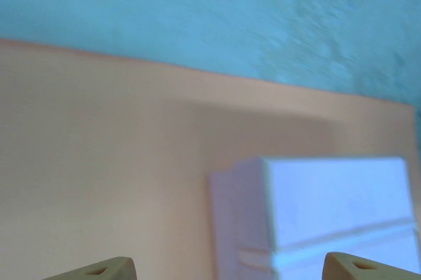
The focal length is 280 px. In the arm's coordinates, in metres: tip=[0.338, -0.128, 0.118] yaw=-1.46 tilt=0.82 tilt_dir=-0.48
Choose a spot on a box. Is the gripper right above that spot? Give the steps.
Box: pixel (334, 203)
Where the gripper would land: (145, 244)
Error right in the picture: about 0.099 m
Error up in the picture: about 0.027 m
Picture right, in the arm's axes = (cos(yaw), sin(yaw)) = (cos(-1.46), sin(-1.46)) = (0.111, -0.994)
Picture up, in the arm's axes = (-sin(yaw), cos(yaw)) = (0.994, 0.111)
Move = error right * picture right + error up * picture up = 0.099 * (0.111, -0.994) + 0.027 * (0.994, 0.111) = (0.038, -0.095) m
Goal = tip + move = (0.338, -0.128) + (0.038, -0.095) = (0.376, -0.223) m
Distance to move = sqrt(0.038^2 + (-0.095)^2) = 0.102 m
Lined up (within 0.02 m)? 0.102 >= 0.02, so no
